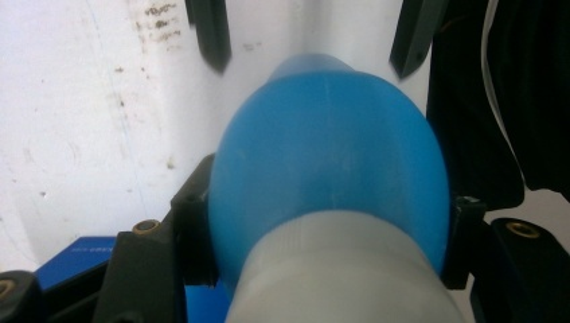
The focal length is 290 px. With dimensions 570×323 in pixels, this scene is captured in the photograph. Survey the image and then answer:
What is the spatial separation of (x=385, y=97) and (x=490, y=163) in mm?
406

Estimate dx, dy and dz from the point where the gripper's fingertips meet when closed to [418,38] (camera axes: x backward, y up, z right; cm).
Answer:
(-0.4, 5.8, 4.5)

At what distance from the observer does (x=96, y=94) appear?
283 mm

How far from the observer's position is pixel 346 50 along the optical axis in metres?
0.26

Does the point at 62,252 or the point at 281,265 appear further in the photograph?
the point at 62,252

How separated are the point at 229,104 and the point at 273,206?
0.23m

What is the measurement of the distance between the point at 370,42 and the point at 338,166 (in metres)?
0.23

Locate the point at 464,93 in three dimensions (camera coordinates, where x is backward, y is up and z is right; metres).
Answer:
(-0.374, 0.088, 0.231)

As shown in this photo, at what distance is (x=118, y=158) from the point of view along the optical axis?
304 millimetres

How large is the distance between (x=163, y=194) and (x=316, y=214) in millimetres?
291

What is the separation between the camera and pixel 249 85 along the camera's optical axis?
274 millimetres

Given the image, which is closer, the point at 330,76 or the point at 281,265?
the point at 281,265

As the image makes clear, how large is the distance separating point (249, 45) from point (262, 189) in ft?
0.74

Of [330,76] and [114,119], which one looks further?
[114,119]

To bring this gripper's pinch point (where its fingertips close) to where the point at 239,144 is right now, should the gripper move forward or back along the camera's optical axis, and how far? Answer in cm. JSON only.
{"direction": "back", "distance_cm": 4.2}

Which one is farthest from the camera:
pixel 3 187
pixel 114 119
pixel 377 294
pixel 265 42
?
pixel 3 187

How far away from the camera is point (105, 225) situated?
33.3 cm

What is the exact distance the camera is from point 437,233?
70mm

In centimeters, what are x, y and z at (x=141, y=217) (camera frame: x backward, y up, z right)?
(-32.6, -6.2, -16.1)

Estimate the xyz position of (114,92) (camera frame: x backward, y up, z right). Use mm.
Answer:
(-281, 68, -165)

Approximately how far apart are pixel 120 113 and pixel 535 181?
508mm

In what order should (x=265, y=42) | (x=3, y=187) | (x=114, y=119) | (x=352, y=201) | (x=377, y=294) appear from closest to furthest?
(x=377, y=294) < (x=352, y=201) < (x=265, y=42) < (x=114, y=119) < (x=3, y=187)

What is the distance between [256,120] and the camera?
0.232 feet

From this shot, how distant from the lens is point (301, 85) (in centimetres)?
7.1

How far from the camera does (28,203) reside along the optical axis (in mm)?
328

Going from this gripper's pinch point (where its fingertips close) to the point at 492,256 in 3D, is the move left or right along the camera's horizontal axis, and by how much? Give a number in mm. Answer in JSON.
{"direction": "right", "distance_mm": 40}

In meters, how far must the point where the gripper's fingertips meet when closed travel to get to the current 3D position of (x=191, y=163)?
0.22
